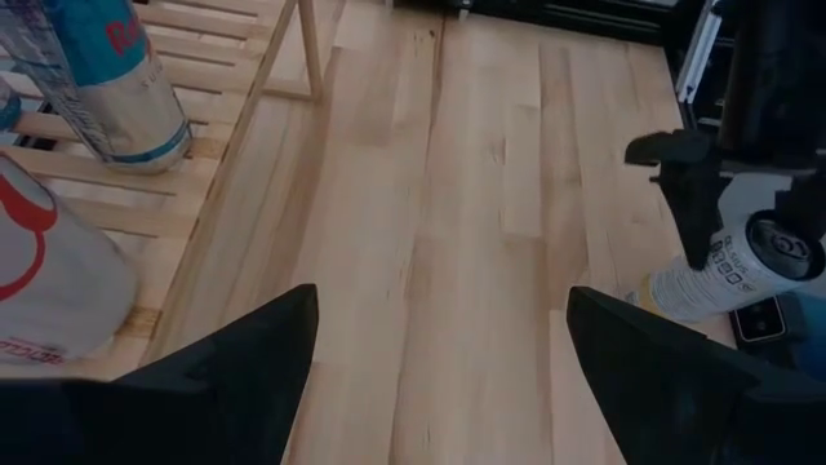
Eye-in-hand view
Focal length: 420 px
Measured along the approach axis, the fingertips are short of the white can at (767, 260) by 167 millimetres.
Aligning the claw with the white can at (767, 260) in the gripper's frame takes 232 millimetres right and 57 millimetres down.
